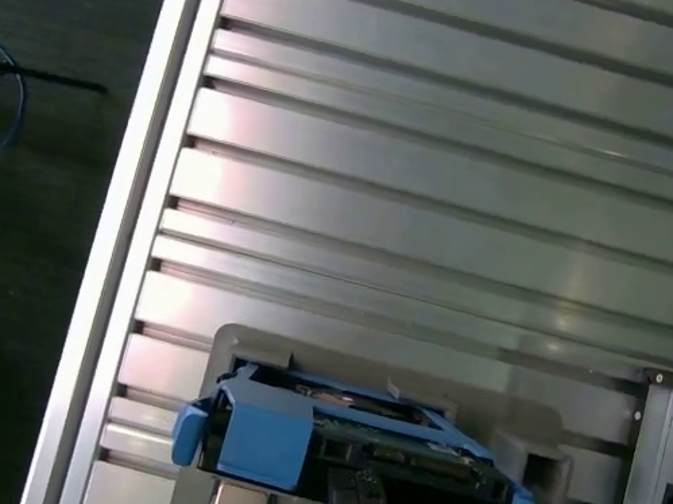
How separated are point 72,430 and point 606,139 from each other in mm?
380

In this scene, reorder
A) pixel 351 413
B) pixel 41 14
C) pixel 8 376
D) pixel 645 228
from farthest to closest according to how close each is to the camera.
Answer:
pixel 41 14 > pixel 8 376 > pixel 645 228 > pixel 351 413

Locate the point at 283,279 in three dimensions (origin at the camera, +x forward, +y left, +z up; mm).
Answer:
(327, 32, -17)

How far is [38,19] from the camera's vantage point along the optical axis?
45.58 inches

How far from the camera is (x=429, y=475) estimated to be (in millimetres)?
171

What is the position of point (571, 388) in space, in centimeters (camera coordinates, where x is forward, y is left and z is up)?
(33.0, -14.6, -8.5)

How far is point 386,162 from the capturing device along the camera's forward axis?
13.26 inches

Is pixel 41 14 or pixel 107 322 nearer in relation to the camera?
pixel 107 322

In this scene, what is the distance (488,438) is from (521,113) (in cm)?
20.3

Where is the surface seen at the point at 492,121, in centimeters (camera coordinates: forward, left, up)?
(34.2, -9.9, 8.2)

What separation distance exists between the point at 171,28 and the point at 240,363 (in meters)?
0.213

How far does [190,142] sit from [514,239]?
21.2 cm

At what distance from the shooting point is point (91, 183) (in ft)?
3.662

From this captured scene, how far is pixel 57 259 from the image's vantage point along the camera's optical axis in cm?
109.9

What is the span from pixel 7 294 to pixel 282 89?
1.016 meters

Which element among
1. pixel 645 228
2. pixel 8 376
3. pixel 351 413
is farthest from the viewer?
pixel 8 376

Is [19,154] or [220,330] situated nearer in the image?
[220,330]

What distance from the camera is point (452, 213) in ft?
1.104

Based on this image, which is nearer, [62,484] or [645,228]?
[62,484]

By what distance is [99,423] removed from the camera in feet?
1.024

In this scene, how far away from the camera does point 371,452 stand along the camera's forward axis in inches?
6.69

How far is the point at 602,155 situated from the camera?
1.130ft

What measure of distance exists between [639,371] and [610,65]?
19.6 cm
